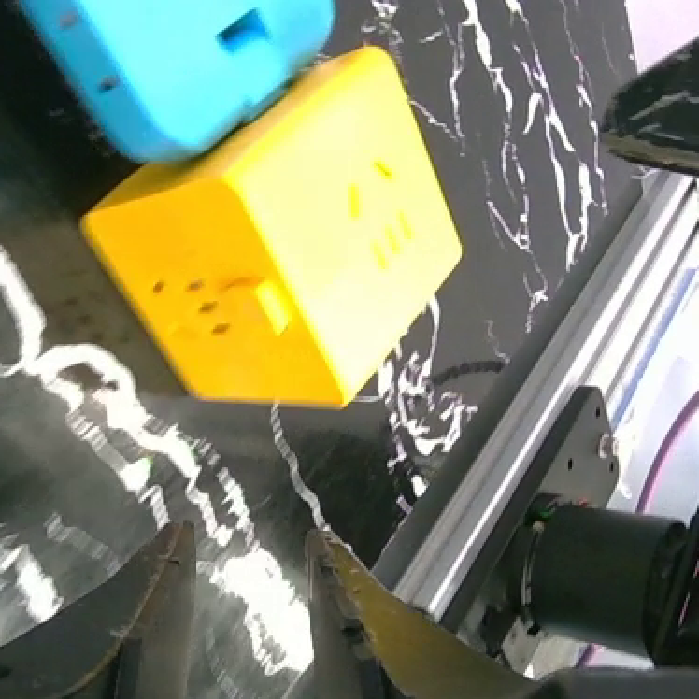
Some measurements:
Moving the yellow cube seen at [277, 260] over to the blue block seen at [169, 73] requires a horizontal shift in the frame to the left.
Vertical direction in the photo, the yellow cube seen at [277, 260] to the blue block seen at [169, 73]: up.
